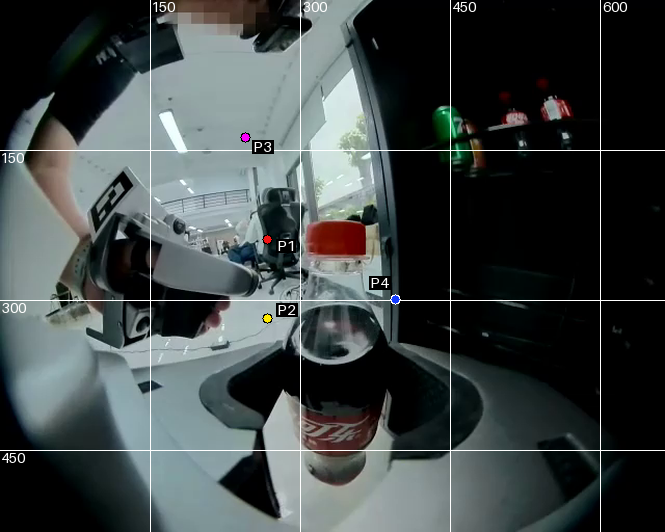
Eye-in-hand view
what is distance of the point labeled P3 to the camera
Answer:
Roughly 2382mm
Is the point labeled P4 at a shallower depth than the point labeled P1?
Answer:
Yes
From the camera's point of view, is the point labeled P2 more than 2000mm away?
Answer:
No
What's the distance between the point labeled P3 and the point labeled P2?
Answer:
Roughly 3483mm
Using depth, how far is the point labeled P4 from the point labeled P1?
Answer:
Roughly 1477mm
